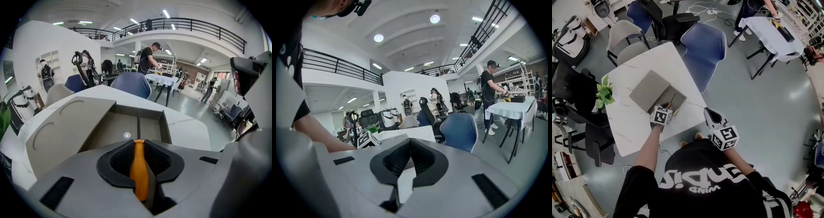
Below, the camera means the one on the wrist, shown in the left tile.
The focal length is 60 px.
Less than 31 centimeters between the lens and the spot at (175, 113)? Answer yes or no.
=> yes
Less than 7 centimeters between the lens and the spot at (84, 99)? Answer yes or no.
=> no
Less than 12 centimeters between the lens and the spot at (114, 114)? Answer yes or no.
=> no
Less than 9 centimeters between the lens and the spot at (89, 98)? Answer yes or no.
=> no
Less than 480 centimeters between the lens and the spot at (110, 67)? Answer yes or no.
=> yes
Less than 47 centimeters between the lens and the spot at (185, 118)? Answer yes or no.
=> yes
